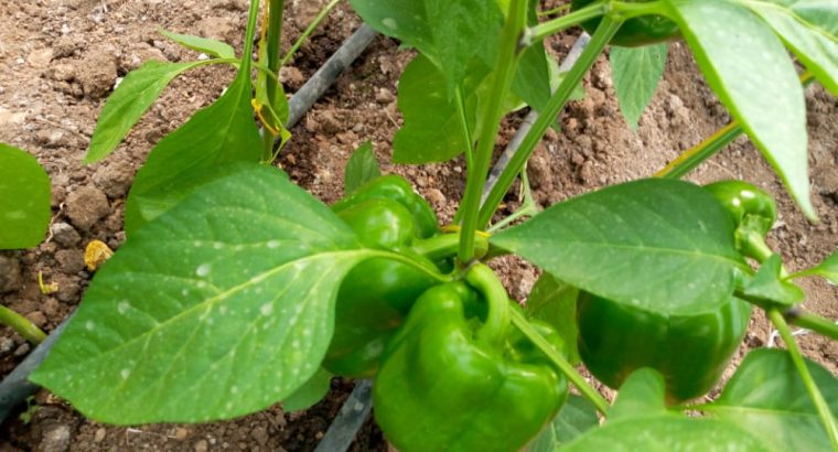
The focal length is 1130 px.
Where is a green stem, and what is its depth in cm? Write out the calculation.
Pixel: (548, 116)
Endpoints: (477, 224), (612, 21)
Apparent size = √((612 - 477)² + (224 - 21)²) = 244 px
Physical size ≈ 10.5 cm
Distance = focal length · physical size / apparent size = 1130 · 10.5 / 244 = 48.6 cm
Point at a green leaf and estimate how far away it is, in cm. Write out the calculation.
Pixel: (206, 307)
Endpoints: (67, 399), (339, 221)
Apparent size = √((339 - 67)² + (399 - 221)²) = 325 px
Physical size ≈ 11.7 cm
Distance = focal length · physical size / apparent size = 1130 · 11.7 / 325 = 40.7 cm
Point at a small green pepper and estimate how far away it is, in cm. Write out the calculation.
Pixel: (374, 286)
Endpoints: (354, 376), (391, 200)
Apparent size = √((391 - 354)² + (376 - 200)²) = 180 px
Physical size ≈ 7.8 cm
Distance = focal length · physical size / apparent size = 1130 · 7.8 / 180 = 49.0 cm
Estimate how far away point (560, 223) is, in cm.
42.0
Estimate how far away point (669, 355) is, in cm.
50.8
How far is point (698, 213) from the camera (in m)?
0.44
